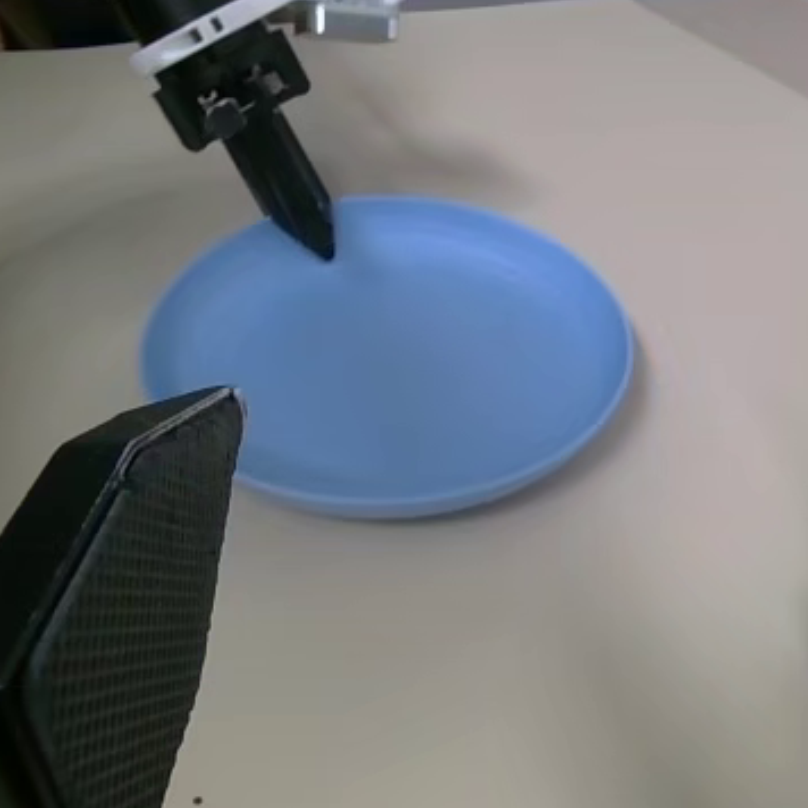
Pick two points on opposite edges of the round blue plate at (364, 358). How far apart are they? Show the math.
Physical size ≈ 18.6 cm
Edges: (144, 358), (632, 358)
Apparent size = 632 - 144 = 488 px
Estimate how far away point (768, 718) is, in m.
0.249
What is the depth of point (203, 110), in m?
0.365
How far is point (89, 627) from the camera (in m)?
0.063
